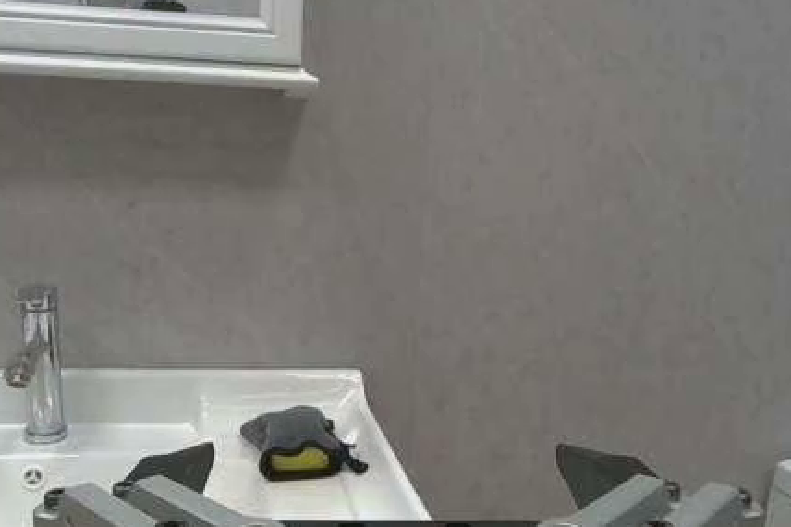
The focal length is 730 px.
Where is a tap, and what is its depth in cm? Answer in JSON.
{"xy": [41, 350], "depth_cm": 85.4}
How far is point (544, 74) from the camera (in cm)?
99.5
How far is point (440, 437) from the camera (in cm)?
106.0
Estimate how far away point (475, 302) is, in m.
1.034
